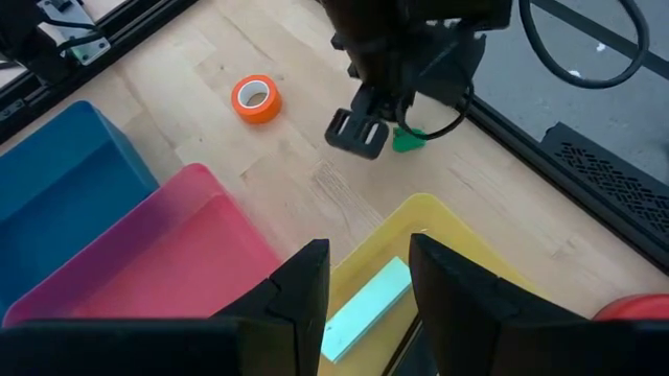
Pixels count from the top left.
Compute the norm of the vector from the surface at x=132, y=133 to the surface at x=40, y=112. Give it in mm. 164mm
Checking: how far is the surface at x=504, y=272 from the surface at x=87, y=254 in mm? 418mm
What's the depth of the surface at x=386, y=262 in this frame in mm? 362mm
Does the surface at x=504, y=272 appear closer to the camera than the surface at x=617, y=144 in this picture? Yes or no? Yes
The surface at x=132, y=133 vs the surface at x=276, y=259, which is nearer the lens? The surface at x=276, y=259
Distance of the surface at x=87, y=254 from camera < 160mm? Yes or no? No
Estimate the camera's range to the surface at x=40, y=112. Give it in mm. 506mm
